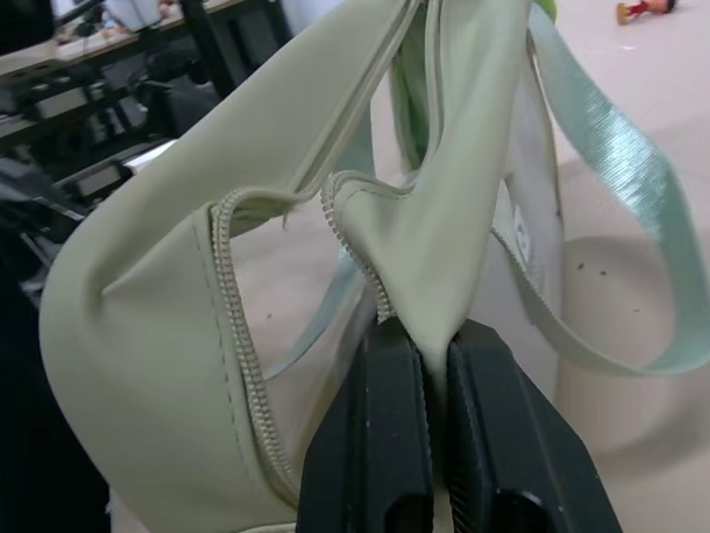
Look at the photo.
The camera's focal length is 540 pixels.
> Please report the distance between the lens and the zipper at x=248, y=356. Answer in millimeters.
96 millimeters
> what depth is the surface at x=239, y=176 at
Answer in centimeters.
11.7 centimeters
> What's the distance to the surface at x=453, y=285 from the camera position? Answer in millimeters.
88 millimeters
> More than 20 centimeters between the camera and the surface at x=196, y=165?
no
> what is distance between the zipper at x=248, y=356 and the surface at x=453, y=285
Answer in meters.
0.038 meters
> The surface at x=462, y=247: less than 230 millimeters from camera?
yes
